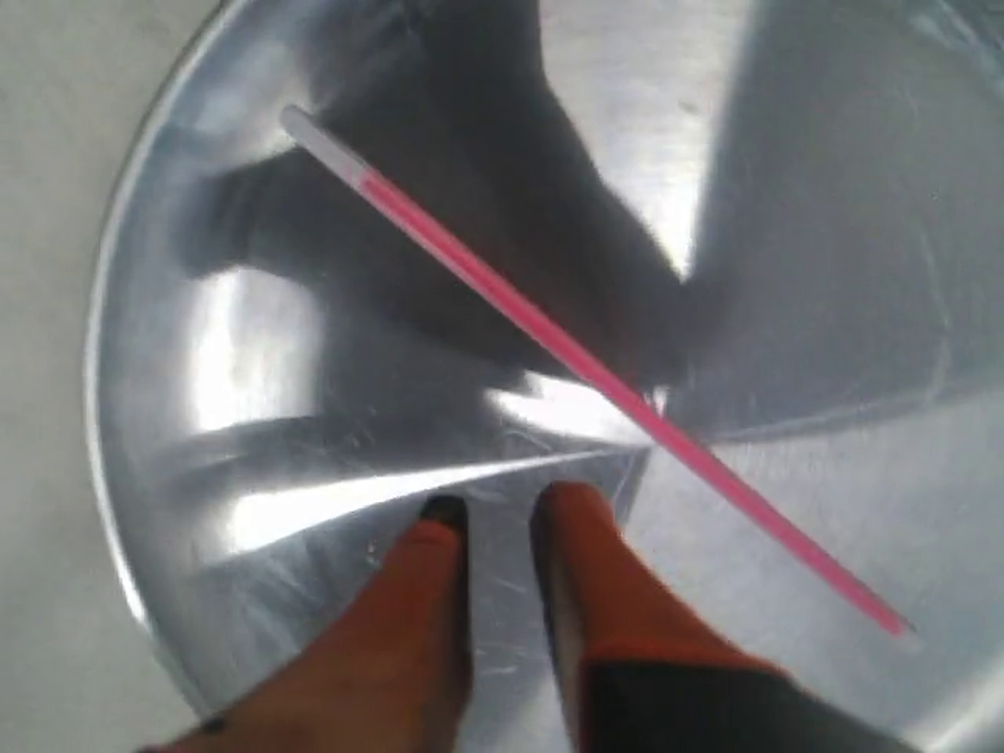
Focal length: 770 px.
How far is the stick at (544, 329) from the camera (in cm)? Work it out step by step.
Actual size ≈ 18.9 cm
Endpoints: (284, 112), (907, 633)
Size in pixels = √((907 − 284)² + (633 − 112)²) = 812 px
Depth = focal length × actual size / size in pixels = 770 × 18.9 / 812 = 17.9 cm
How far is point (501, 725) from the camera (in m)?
0.209
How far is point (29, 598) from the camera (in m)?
0.207
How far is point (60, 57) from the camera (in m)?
0.170
